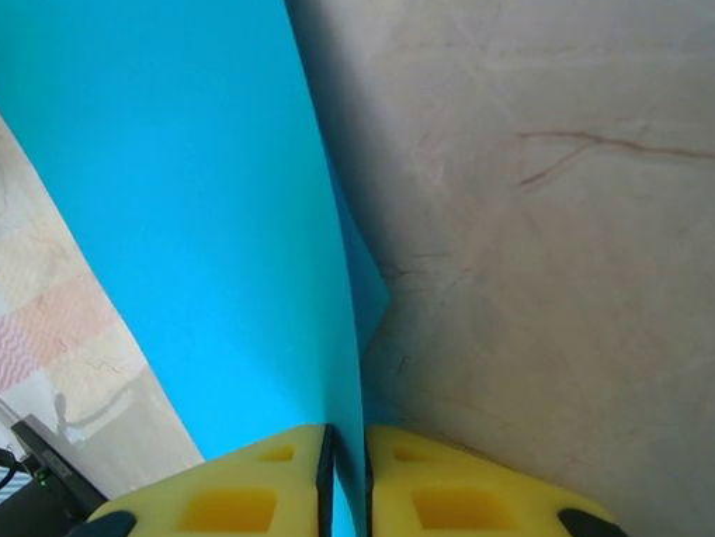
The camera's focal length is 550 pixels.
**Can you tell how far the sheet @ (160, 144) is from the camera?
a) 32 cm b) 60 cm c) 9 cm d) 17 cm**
c) 9 cm

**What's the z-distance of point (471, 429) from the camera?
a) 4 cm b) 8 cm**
b) 8 cm

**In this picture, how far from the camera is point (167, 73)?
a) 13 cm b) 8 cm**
b) 8 cm

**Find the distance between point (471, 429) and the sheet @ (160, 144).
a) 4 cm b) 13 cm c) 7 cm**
c) 7 cm

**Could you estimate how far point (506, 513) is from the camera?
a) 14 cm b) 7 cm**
b) 7 cm

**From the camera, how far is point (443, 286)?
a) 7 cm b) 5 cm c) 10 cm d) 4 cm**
a) 7 cm

